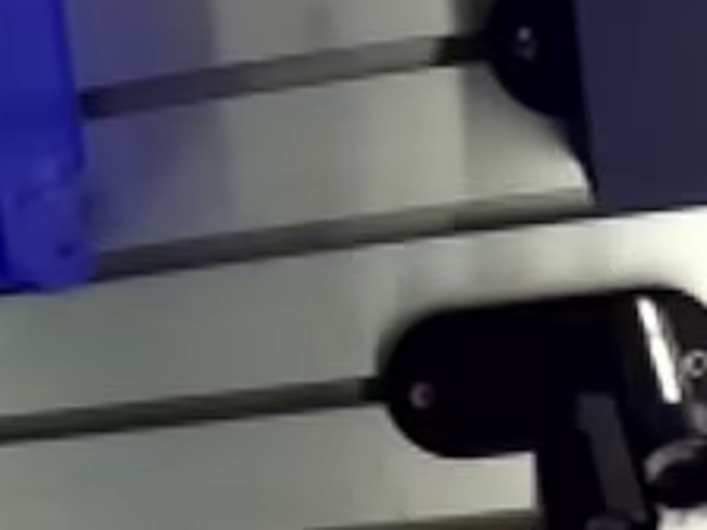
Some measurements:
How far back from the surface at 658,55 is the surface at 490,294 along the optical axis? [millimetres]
91 mm.
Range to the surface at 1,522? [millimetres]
400 mm.
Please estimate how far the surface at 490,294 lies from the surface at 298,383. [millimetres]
66 mm.
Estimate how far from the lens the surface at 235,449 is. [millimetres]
384 mm.
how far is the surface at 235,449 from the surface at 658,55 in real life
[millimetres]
189 mm.
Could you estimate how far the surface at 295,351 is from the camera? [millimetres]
374 mm.
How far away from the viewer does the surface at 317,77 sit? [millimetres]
360 mm.
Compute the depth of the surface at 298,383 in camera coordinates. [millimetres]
376 mm.
